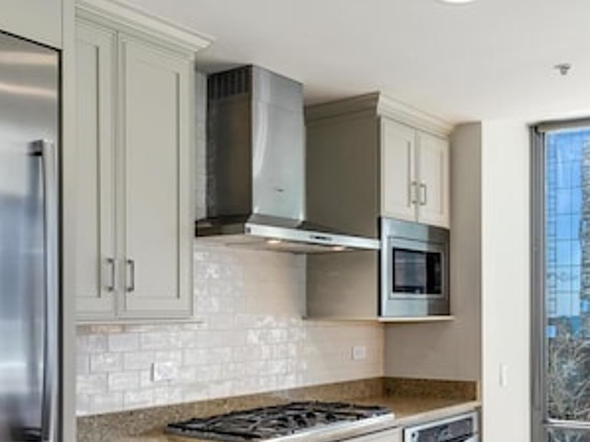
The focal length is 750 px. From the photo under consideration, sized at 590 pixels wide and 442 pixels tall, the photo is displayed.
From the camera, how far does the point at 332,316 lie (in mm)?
3781

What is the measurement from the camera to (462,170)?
4.23m

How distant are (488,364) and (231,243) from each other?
1.68 meters

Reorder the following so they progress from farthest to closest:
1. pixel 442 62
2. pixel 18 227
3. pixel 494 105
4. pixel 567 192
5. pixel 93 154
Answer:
1. pixel 567 192
2. pixel 494 105
3. pixel 442 62
4. pixel 93 154
5. pixel 18 227

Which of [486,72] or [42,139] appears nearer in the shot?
[42,139]

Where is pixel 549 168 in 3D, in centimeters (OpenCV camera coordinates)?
(161, -33, 468)

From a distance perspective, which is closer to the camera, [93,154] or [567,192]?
[93,154]

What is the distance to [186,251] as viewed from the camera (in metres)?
2.83

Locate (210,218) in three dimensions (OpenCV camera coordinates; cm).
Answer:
(-35, 0, 328)

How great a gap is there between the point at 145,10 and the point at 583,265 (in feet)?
9.94

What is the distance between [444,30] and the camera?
2.83 m

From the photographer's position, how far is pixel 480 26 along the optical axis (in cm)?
278

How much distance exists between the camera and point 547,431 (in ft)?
14.7

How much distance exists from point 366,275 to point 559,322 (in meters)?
1.60

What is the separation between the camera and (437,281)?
4065mm

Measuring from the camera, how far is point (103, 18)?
2.63 m

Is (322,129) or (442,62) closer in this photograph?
(442,62)

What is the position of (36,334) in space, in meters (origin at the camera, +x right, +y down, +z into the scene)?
(-0.65, 0.29, 1.94)

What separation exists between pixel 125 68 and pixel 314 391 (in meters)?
1.93

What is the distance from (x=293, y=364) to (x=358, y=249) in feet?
2.21

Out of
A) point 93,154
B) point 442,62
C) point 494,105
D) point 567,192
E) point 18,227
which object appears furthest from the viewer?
point 567,192

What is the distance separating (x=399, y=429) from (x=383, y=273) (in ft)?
2.52

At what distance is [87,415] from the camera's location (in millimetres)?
2795
